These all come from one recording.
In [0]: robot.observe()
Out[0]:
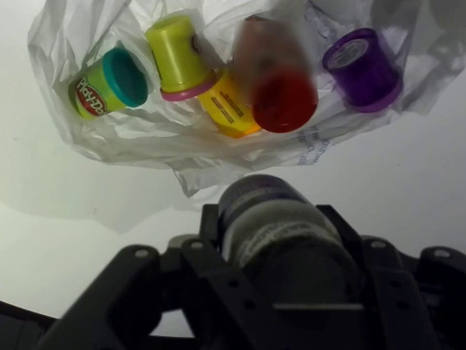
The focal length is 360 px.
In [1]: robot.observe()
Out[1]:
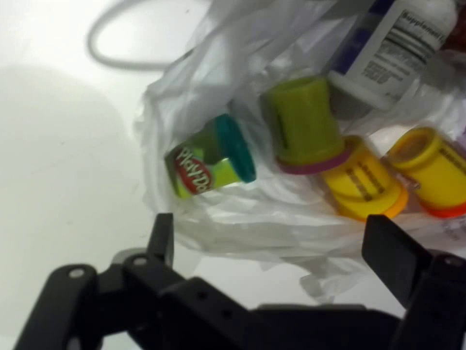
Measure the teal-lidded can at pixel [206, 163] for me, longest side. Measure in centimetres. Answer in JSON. {"result_cm": 5.7}
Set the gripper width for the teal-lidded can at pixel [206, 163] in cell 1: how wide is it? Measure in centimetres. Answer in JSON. {"result_cm": 4.0}
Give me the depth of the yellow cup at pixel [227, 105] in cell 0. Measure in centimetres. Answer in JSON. {"result_cm": 30.6}
